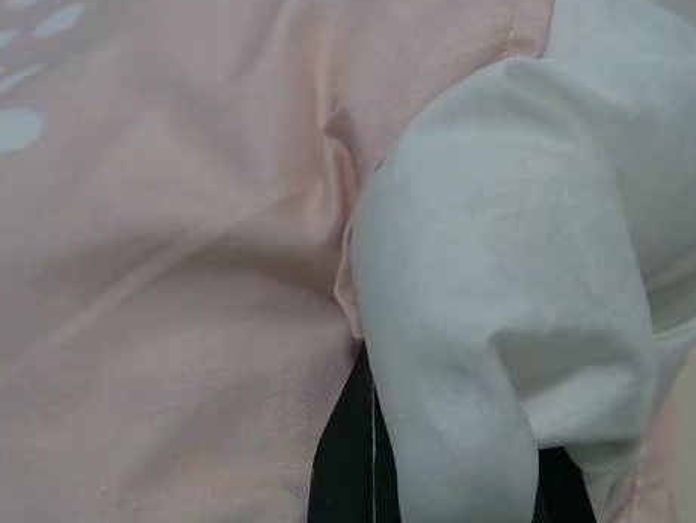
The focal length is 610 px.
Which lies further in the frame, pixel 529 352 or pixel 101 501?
pixel 101 501

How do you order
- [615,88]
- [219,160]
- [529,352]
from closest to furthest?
[529,352]
[615,88]
[219,160]

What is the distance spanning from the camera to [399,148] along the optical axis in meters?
0.08

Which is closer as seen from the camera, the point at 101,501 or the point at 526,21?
the point at 101,501

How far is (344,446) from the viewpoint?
2.82 inches

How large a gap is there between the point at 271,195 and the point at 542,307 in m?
0.06

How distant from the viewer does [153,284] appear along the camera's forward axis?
0.322 feet

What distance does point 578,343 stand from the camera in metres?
0.07

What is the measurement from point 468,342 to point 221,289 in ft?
0.17

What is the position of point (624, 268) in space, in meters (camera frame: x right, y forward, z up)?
(0.032, 0.070, -0.001)

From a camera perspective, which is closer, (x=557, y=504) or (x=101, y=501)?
(x=557, y=504)

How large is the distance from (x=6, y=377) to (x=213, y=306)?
0.102 ft

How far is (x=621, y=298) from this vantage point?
6.8cm

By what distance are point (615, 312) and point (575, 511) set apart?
0.071ft

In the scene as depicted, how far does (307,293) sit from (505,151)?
4.3 centimetres

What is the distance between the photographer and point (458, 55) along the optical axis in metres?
0.11

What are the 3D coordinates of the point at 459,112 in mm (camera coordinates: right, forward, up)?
(15, 80, 20)

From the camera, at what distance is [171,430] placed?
93mm

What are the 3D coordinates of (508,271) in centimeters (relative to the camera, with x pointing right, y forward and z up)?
(1.7, 6.5, -0.1)

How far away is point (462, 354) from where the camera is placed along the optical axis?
0.06 metres

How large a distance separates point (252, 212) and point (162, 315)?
0.071 ft

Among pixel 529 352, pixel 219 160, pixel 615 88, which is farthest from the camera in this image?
pixel 219 160

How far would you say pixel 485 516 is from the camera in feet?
0.20
